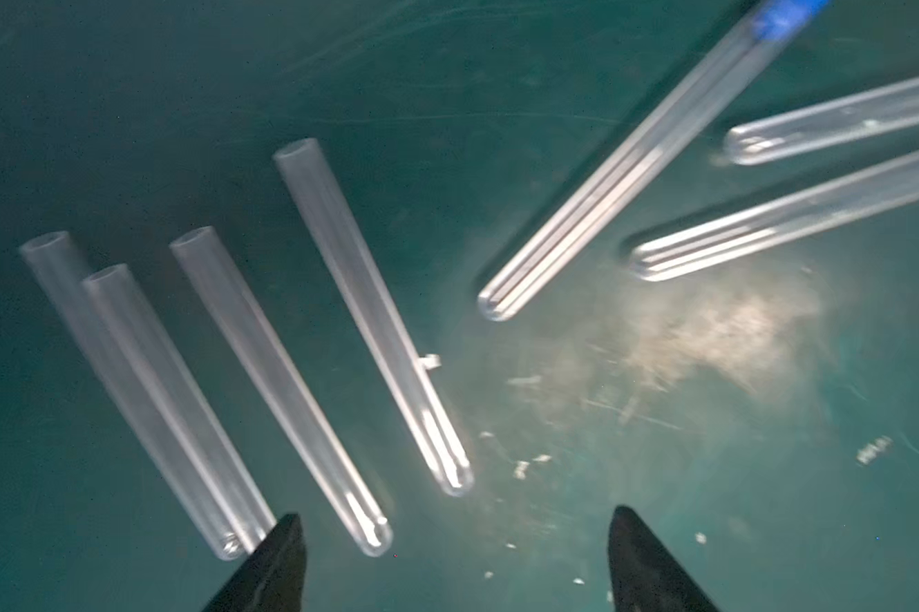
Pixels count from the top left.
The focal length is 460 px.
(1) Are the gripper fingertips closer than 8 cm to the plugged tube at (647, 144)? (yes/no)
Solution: no
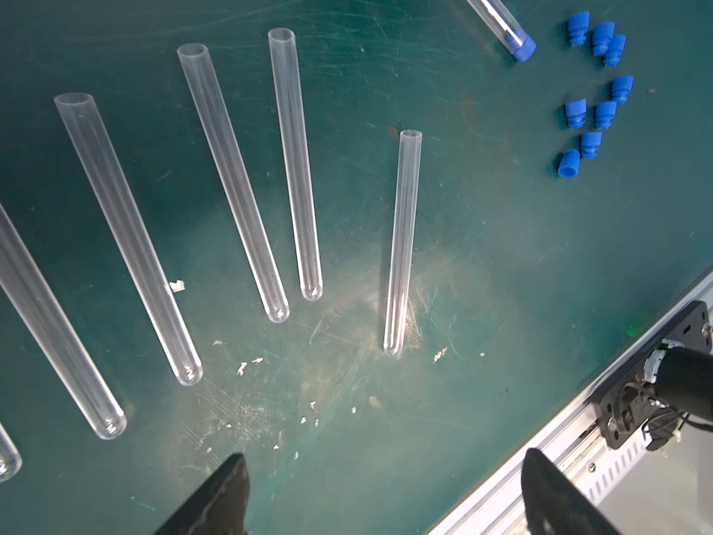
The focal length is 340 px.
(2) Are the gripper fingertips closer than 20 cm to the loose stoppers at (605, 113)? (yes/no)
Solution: no
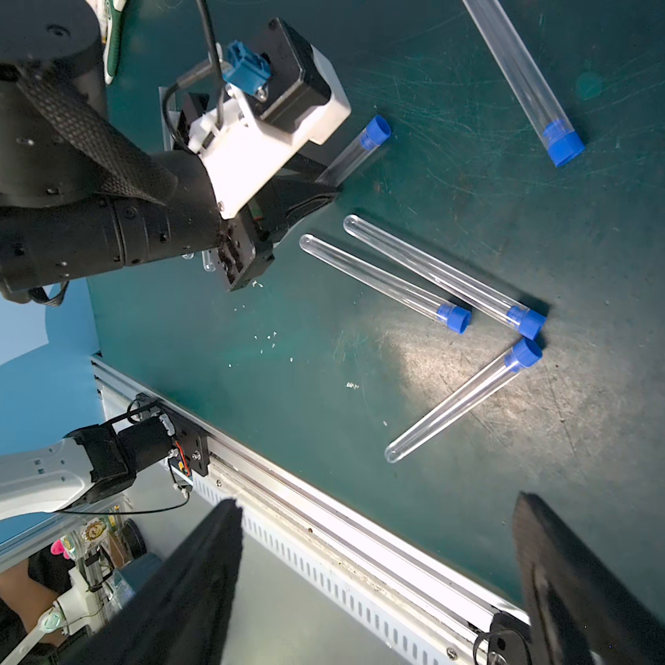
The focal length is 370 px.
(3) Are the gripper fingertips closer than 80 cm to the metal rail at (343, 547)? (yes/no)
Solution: yes
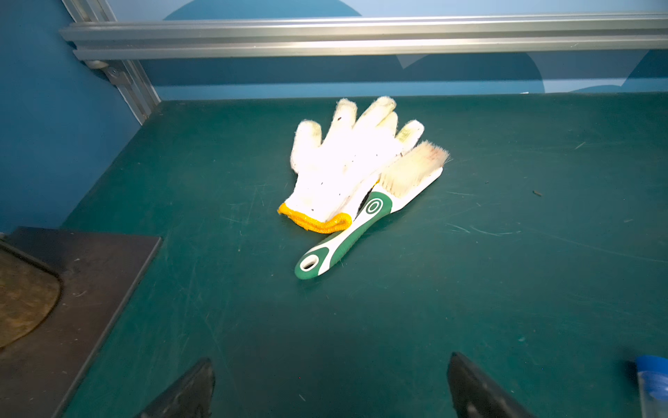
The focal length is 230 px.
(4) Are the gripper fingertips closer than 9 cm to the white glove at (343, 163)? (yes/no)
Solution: no
